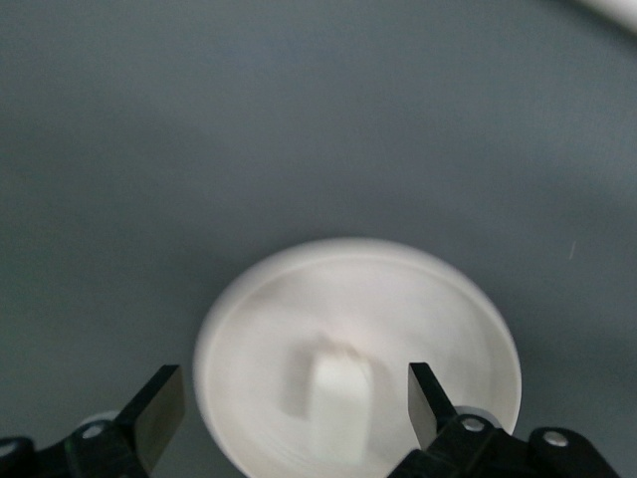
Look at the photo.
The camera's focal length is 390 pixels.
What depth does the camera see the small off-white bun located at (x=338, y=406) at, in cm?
Around 27.0 centimetres.
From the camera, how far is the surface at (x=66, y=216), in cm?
25.6 centimetres, roughly.
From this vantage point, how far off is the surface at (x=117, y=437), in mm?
Roughly 106 millimetres.
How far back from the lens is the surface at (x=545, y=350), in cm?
Its depth is about 25.3 centimetres.
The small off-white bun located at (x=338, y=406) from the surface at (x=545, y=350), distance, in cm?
About 14.4 centimetres apart.
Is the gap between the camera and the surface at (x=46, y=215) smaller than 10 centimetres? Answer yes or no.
No.
